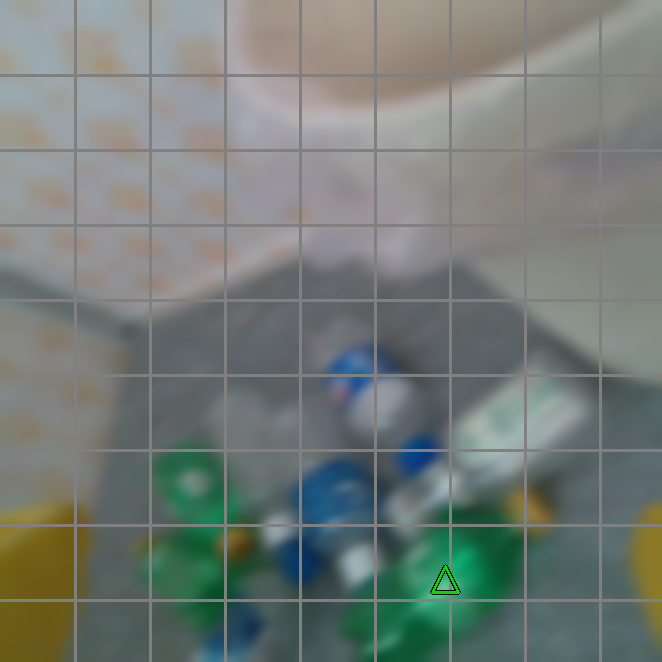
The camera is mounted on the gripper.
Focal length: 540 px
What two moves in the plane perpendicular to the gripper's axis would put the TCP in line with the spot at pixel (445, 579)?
right 5.2 centimeters; down 21.1 centimeters

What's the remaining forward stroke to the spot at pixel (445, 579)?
16.0 centimeters

